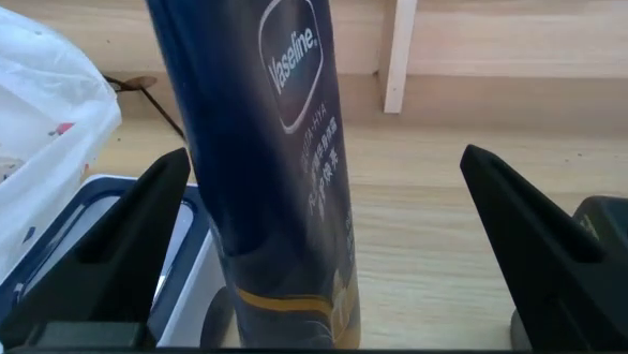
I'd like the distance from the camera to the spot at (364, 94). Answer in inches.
16.6 inches.

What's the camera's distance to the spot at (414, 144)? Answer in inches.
13.4 inches.

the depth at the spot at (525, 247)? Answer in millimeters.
90 millimeters.

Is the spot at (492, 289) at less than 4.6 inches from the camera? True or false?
False.

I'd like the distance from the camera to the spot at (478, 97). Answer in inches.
15.9 inches.

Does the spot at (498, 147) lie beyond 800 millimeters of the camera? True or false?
False.

